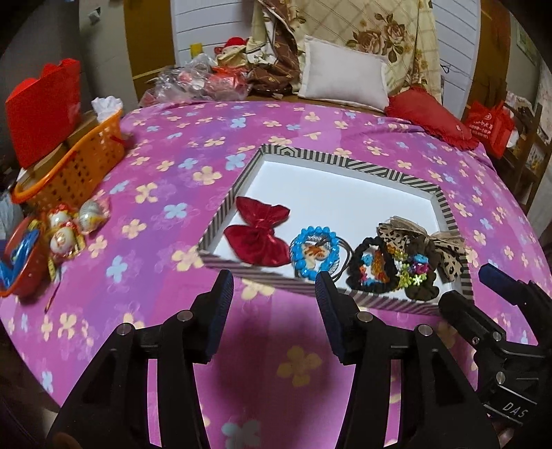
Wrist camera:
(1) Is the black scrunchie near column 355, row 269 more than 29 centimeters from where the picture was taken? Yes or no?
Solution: No
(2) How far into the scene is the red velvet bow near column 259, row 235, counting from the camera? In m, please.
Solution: Roughly 0.234 meters from the viewpoint.
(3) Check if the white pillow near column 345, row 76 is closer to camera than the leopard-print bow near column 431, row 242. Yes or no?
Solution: No
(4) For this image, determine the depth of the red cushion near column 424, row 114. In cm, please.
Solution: Depth: 57.9 centimeters.
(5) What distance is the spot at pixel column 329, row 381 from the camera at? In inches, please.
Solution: Maybe 6.1 inches.
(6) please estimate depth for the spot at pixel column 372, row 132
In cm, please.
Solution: Somewhere near 46.4 centimeters.
